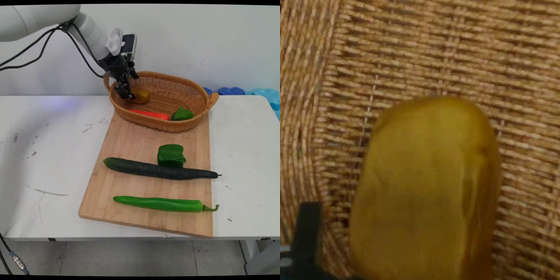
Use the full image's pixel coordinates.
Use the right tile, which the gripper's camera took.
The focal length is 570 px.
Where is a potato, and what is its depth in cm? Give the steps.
Location: (427, 200)
Endpoints: (355, 196), (495, 208)
Size in the image = sqrt((495 - 355)**2 + (208 - 196)**2) = 141 px
Actual size ~ 5.5 cm
Depth = focal length * actual size / size in the image = 570 * 5.5 / 141 = 22.2 cm
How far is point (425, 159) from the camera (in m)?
0.22
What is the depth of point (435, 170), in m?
0.21
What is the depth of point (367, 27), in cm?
28.3
